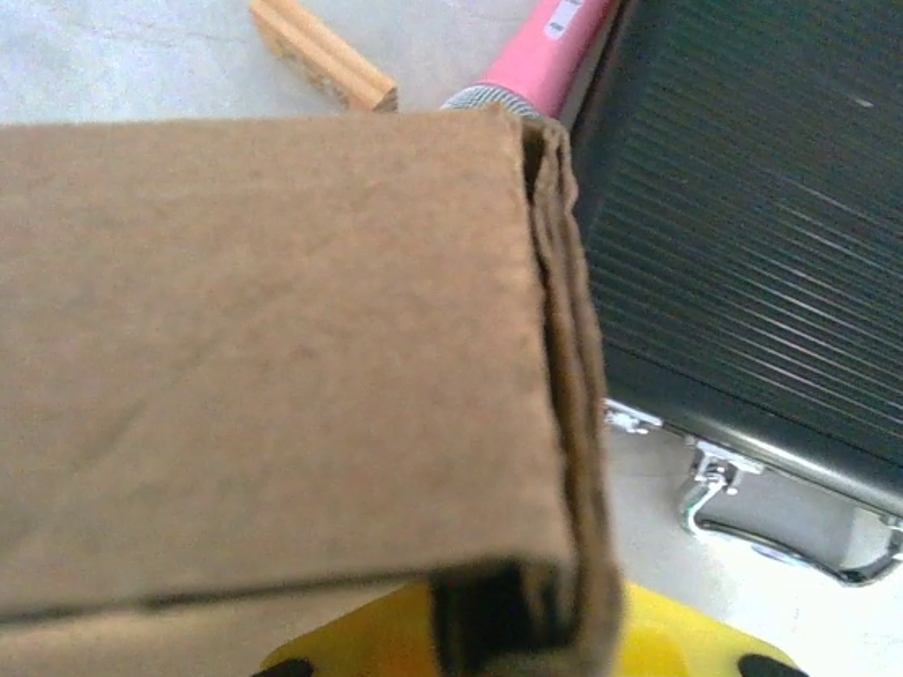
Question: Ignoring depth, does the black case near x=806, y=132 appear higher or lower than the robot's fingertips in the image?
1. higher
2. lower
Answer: 1

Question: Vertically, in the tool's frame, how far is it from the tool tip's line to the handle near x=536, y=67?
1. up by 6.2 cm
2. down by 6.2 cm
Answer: 1

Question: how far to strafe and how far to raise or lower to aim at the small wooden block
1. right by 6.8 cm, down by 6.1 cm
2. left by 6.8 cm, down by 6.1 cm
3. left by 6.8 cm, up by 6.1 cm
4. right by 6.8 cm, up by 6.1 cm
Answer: 3

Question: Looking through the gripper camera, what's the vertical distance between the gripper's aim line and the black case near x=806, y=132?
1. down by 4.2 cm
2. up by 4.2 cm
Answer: 2

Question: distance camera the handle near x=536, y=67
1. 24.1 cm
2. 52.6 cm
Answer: 1

